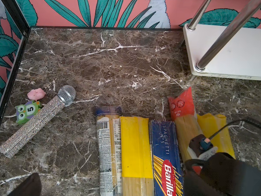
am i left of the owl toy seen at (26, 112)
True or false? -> false
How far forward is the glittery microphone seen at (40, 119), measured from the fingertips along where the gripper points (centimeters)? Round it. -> about 26cm
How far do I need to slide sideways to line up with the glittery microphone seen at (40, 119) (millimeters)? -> left: 183mm
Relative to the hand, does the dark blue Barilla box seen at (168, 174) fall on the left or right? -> right
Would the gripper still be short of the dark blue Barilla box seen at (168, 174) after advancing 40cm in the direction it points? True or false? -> false
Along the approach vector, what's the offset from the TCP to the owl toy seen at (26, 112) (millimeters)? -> about 295mm
